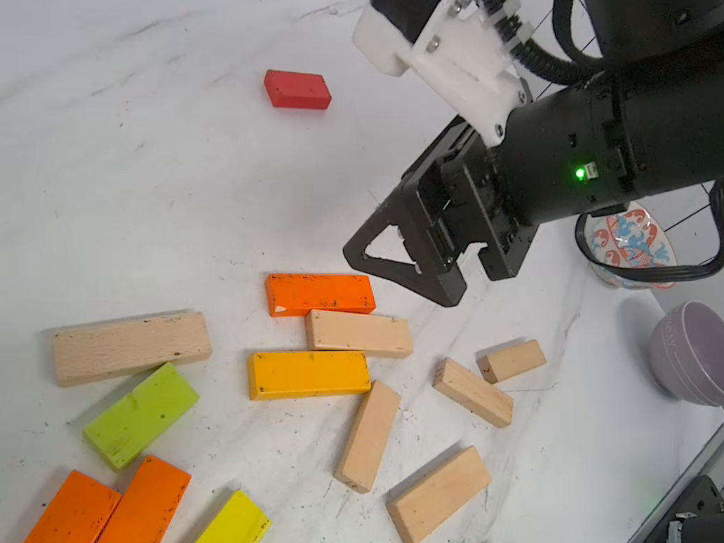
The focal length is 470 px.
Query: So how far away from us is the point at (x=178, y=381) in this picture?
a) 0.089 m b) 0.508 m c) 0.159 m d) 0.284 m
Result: d) 0.284 m
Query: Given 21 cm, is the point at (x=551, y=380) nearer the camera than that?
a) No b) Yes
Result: a) No
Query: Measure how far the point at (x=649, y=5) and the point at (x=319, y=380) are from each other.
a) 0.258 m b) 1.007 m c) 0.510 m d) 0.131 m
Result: a) 0.258 m
